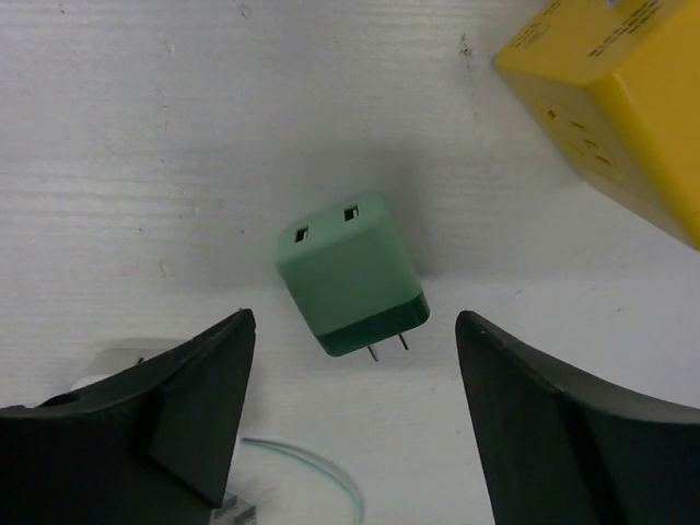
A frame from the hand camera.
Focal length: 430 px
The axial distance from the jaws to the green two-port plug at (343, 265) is 0.6 cm.
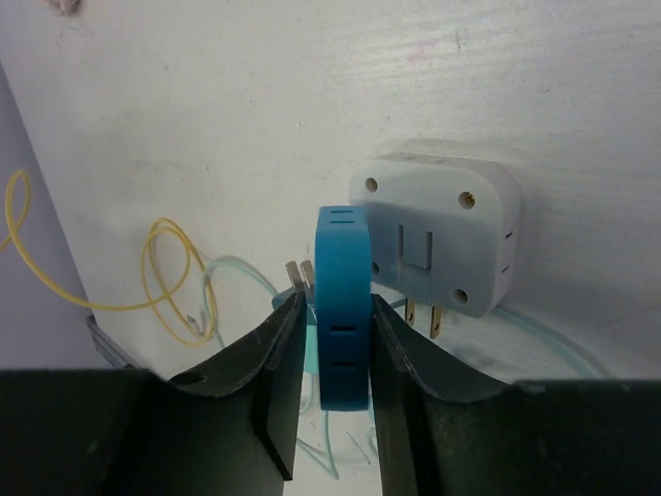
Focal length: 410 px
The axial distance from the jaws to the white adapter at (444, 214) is 1.7 cm.
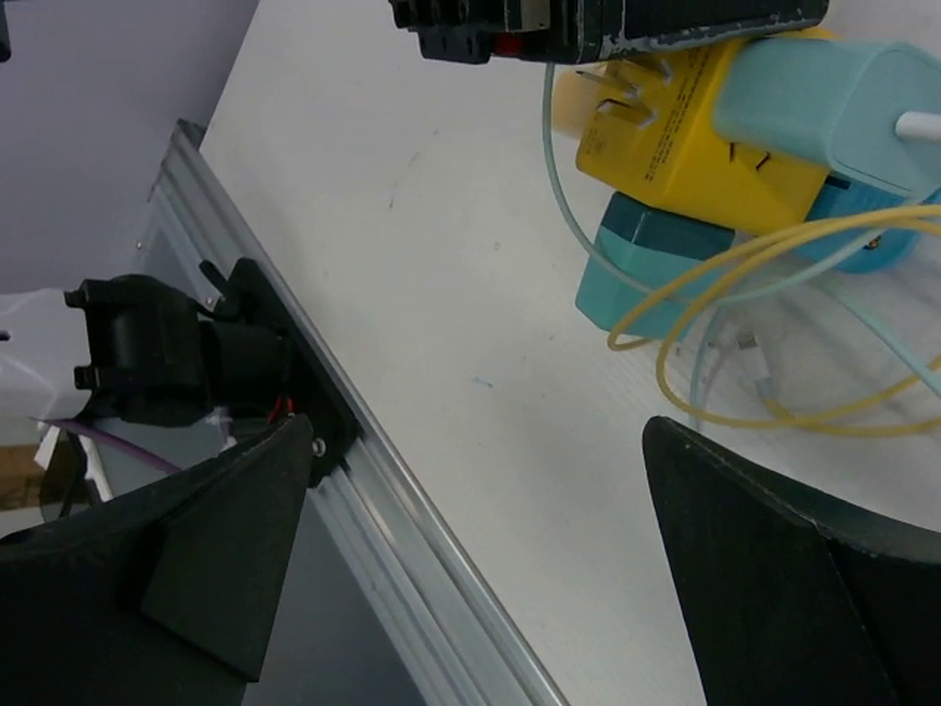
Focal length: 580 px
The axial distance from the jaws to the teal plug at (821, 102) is 4.6 cm.
